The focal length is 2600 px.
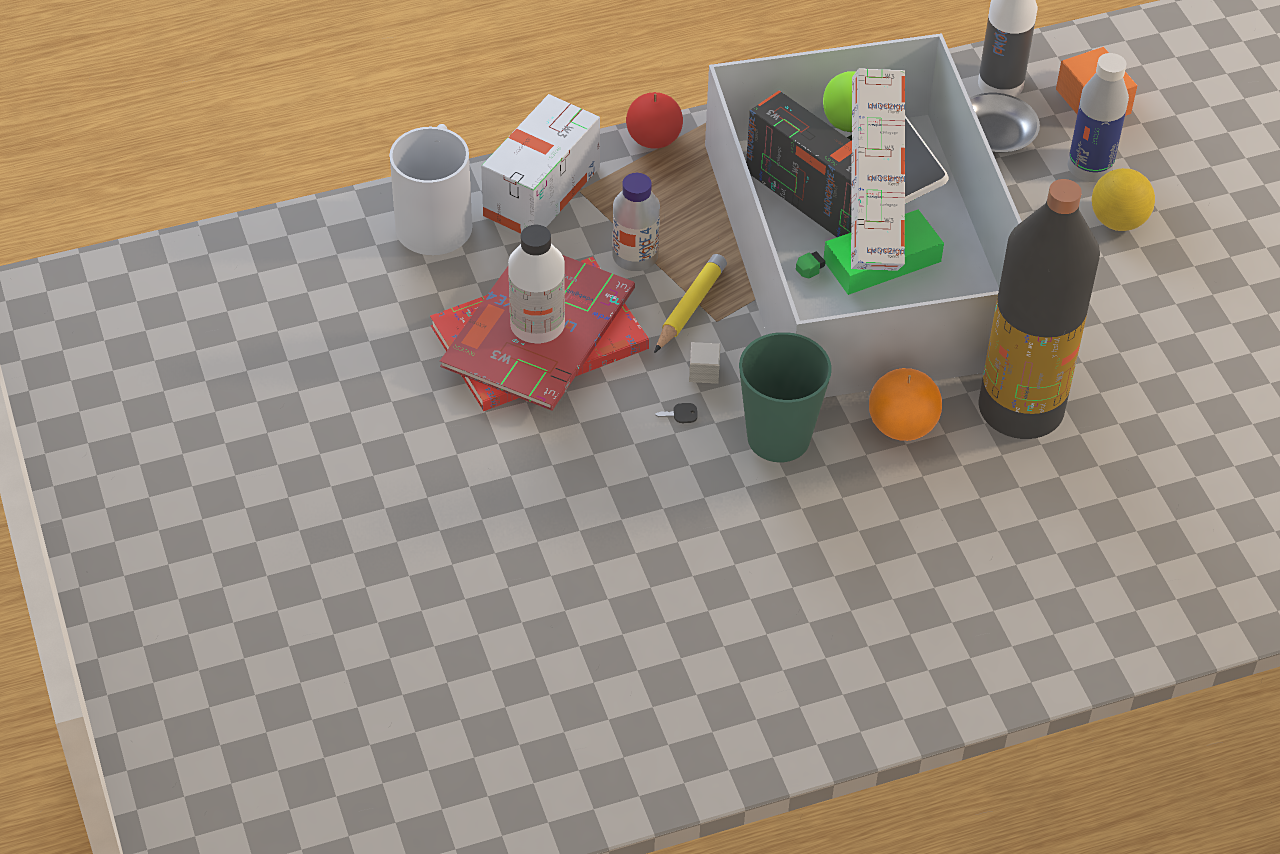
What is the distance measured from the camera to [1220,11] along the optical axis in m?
3.035

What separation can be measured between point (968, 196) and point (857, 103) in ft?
0.752

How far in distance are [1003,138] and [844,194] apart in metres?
0.257

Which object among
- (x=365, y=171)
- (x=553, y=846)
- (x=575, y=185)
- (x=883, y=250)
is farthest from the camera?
(x=365, y=171)

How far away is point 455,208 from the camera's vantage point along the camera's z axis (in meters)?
2.726

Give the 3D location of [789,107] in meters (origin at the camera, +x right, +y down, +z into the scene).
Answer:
(0.160, -0.342, 2.779)

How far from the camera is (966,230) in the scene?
9.179 ft

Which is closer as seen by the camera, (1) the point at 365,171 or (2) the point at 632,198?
(2) the point at 632,198

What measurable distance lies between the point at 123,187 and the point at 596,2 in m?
0.865

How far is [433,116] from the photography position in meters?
4.194

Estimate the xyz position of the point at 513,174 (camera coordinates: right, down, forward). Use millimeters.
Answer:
(-133, -266, 2736)

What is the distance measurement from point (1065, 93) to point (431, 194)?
746 millimetres

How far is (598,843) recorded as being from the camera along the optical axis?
7.594ft

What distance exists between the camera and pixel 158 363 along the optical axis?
266.3 centimetres

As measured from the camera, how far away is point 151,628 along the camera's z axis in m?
2.454

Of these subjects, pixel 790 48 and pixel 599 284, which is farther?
pixel 790 48

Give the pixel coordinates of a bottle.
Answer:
[536, 287]

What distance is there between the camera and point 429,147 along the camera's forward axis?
275.3cm
